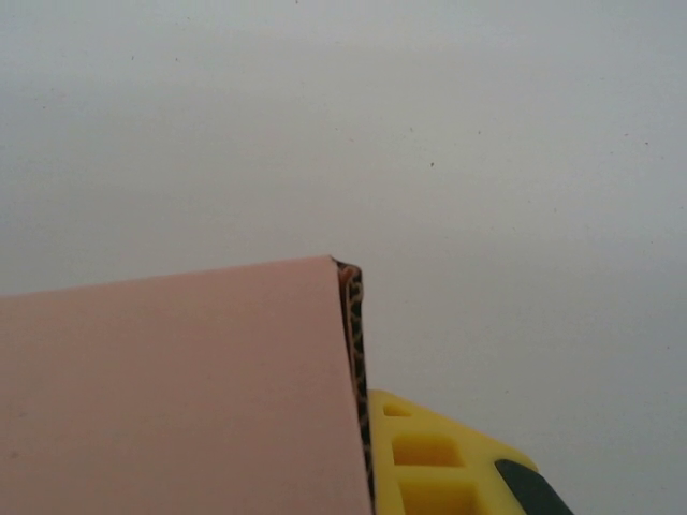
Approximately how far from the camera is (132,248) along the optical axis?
0.151 metres

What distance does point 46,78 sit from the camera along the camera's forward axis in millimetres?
178

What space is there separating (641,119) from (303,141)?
0.500 ft

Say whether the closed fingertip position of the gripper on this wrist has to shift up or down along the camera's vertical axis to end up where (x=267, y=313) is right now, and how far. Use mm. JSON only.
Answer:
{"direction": "up", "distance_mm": 25}

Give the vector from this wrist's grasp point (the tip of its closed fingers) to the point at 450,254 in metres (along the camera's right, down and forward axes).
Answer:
(0.038, -0.036, 0.063)

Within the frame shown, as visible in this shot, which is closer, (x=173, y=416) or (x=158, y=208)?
(x=173, y=416)

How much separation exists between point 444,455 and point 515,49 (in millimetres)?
198

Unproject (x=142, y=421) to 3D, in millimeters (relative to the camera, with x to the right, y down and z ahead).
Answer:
(-32, 26, 65)

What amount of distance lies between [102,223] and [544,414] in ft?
0.553

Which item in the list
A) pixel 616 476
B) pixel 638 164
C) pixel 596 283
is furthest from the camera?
pixel 638 164

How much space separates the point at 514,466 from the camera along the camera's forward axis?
62mm

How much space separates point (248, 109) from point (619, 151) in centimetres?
16.1

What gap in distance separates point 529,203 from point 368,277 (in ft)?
0.240

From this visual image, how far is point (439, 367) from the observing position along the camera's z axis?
0.461 ft

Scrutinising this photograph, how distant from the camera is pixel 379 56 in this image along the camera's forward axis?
0.634ft

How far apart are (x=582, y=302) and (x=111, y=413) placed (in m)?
0.151

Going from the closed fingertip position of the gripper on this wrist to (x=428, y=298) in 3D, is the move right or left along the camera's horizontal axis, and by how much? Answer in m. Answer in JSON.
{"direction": "right", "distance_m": 0.029}

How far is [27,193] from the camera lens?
15.7cm

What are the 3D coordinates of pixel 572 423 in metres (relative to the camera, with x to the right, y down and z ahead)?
(0.074, 0.054, 0.136)

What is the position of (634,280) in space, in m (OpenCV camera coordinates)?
(0.109, 0.009, 0.156)

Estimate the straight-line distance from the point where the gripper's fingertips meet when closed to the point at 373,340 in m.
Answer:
0.051

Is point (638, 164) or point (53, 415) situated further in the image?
point (638, 164)

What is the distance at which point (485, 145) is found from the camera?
0.177 m

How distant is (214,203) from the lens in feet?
0.523

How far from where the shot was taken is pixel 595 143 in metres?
0.180

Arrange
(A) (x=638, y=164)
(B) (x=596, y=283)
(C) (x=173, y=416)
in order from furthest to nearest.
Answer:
(A) (x=638, y=164) > (B) (x=596, y=283) > (C) (x=173, y=416)

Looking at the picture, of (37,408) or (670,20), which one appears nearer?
(37,408)
